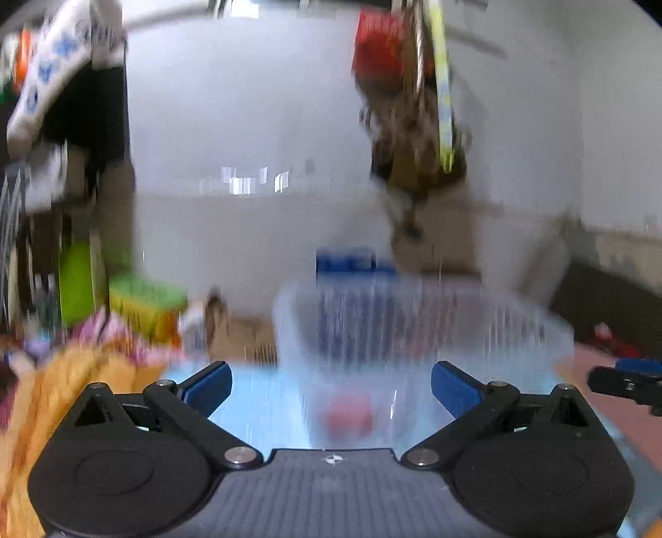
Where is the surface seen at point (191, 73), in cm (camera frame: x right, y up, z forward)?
(-45.5, 72.0, 74.5)

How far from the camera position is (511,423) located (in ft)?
0.270

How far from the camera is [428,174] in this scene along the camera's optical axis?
701mm

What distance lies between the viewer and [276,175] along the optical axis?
89.1cm

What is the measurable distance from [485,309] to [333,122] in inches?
29.94

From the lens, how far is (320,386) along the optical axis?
17.1 cm

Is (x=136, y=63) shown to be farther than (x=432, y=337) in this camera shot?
Yes

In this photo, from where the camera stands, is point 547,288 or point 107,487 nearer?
point 107,487

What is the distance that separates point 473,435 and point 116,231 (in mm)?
1165

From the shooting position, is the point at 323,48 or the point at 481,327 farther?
the point at 323,48

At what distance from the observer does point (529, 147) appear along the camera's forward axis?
35.05 inches

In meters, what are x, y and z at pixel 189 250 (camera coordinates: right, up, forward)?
(-0.465, 0.139, 0.937)

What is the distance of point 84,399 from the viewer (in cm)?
7.0

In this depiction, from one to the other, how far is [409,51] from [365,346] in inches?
30.49

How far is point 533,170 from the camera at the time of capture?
921mm

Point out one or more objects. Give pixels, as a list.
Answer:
- blue table (261,410)
- clear plastic basket (422,327)

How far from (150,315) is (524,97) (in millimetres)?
1525

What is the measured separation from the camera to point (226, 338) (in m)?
0.949
